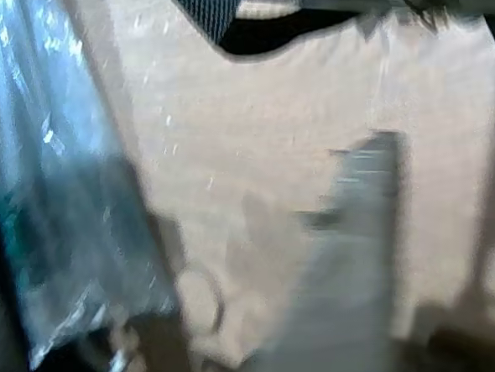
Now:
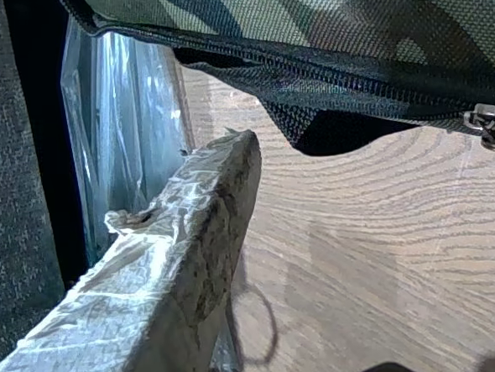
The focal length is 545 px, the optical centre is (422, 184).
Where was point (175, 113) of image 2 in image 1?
[75, 49]
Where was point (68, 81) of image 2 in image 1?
out of view
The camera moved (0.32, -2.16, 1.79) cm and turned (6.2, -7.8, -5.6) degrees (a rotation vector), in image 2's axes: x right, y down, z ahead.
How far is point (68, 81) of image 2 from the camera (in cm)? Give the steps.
Match in image 1: out of view, so can't triangulate
Depth: about 48.0 cm
